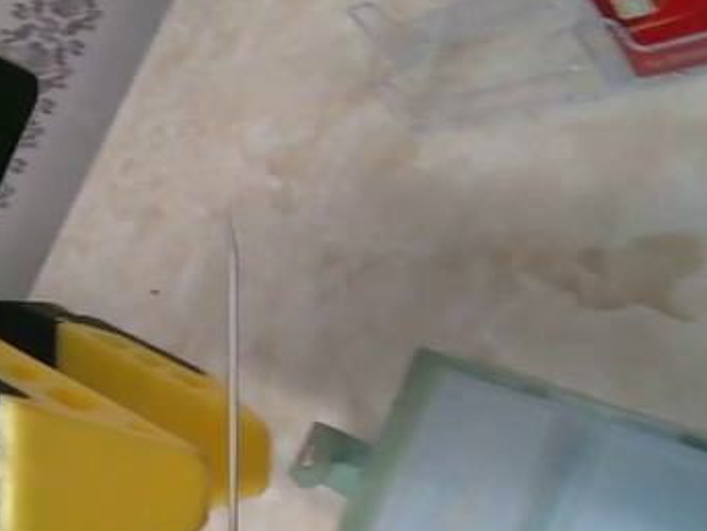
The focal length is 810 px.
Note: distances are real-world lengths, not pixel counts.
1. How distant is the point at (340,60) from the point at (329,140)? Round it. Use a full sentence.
The distance of the point at (329,140) from the point at (340,60) is about 2 inches.
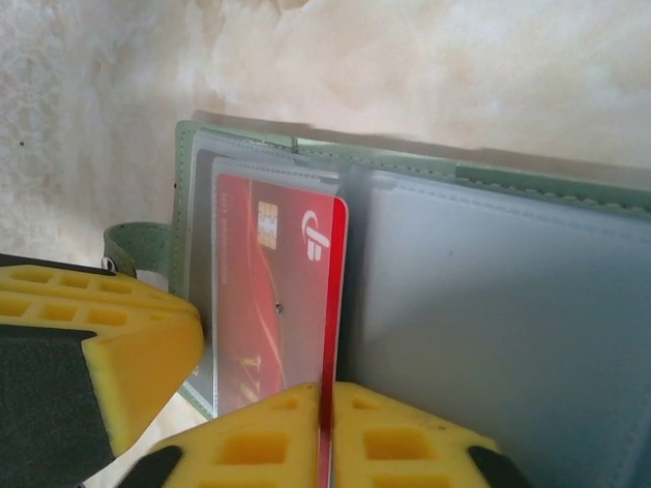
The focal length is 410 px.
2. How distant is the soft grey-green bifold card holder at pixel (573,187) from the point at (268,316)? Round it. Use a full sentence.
The distance of the point at (268,316) from the soft grey-green bifold card holder at pixel (573,187) is about 3 inches.
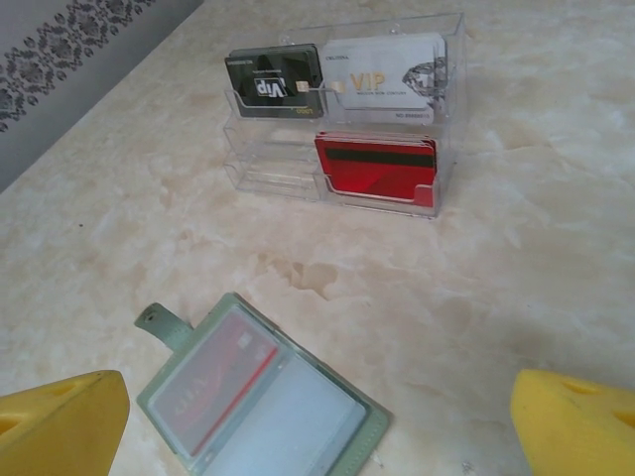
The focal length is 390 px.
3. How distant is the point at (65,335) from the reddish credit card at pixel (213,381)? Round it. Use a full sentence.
The distance of the reddish credit card at pixel (213,381) from the point at (65,335) is about 7 inches.
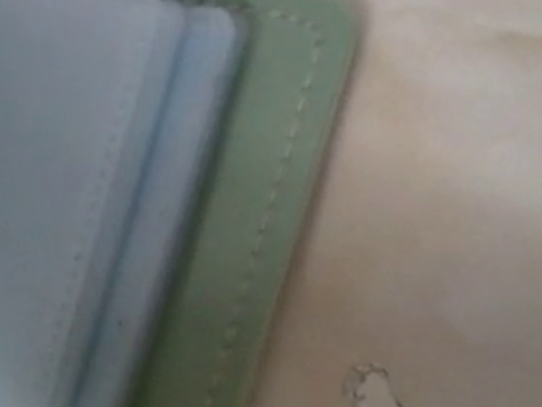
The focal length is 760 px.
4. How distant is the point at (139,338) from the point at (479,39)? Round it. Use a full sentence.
The distance of the point at (479,39) from the point at (139,338) is about 2 inches.
